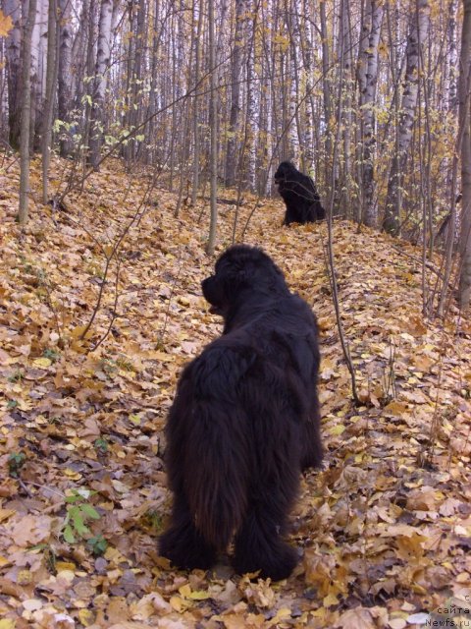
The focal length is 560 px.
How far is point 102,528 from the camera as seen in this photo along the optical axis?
3.30 metres

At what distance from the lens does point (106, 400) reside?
4695 millimetres

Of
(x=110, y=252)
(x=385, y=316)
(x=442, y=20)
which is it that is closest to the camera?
(x=385, y=316)

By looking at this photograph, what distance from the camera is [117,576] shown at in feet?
9.59

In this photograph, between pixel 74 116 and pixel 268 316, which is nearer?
pixel 268 316

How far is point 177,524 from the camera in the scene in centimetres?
311

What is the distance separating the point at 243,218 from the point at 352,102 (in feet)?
18.2

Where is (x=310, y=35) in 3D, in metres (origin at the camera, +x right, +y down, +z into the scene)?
(3.40, -12.58, 25.45)

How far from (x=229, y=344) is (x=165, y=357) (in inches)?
108

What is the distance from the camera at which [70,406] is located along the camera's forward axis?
4.38 meters

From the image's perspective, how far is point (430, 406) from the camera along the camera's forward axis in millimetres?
4633

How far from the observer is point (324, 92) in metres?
14.3

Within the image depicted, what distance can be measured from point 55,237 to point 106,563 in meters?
5.45

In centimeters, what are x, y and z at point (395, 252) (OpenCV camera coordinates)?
(293, -114, 1029)

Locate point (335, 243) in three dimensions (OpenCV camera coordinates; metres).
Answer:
(1.96, -1.40, 11.05)

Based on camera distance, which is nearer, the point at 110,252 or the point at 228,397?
the point at 228,397

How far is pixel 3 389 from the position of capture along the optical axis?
4223 millimetres

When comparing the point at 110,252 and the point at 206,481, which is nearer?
the point at 206,481

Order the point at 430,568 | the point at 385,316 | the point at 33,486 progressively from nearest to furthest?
the point at 430,568, the point at 33,486, the point at 385,316

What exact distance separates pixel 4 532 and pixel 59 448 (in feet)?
3.28

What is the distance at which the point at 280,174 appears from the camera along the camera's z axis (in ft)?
42.1

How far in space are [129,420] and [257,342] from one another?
1.77 meters

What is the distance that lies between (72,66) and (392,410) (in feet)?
38.8
